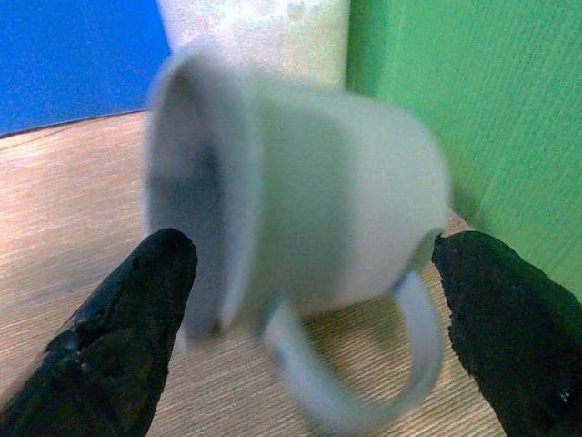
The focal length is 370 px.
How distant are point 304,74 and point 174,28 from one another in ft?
0.222

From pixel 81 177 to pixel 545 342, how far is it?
0.238 m

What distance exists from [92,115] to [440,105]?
0.241 meters

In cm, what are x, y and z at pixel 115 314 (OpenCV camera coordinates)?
(-3.1, 1.8, 6.5)

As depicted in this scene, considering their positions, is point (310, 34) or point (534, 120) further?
point (310, 34)

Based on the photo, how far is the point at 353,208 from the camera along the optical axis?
0.309ft

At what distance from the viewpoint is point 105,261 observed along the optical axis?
0.175 metres

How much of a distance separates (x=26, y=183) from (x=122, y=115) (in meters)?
0.082

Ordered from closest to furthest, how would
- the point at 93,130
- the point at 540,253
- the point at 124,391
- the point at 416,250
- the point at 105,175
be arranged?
1. the point at 124,391
2. the point at 416,250
3. the point at 540,253
4. the point at 105,175
5. the point at 93,130

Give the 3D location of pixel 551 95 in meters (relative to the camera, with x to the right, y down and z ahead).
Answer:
(0.084, -0.039, 0.118)

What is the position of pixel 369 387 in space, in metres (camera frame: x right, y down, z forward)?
(0.027, 0.059, 0.126)

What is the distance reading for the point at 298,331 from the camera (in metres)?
0.089

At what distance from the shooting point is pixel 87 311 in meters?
0.064

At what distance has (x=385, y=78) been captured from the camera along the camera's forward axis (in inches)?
7.67

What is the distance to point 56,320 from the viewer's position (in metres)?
0.154

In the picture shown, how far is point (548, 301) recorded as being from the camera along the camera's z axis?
0.065 meters

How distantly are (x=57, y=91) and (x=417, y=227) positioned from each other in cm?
26.5

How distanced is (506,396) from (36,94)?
12.14 inches

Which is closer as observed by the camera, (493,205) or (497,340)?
(497,340)

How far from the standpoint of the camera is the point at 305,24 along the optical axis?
177mm

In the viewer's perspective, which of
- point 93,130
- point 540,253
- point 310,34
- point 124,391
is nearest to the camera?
point 124,391

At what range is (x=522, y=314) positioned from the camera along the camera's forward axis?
6.7 cm

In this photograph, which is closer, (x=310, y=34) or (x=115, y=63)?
(x=310, y=34)
